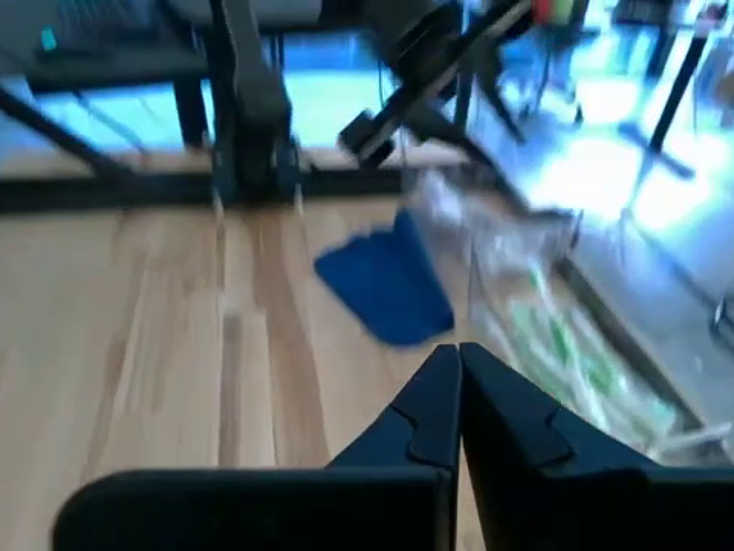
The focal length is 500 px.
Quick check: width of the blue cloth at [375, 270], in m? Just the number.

0.110

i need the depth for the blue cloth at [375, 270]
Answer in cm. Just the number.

60.4

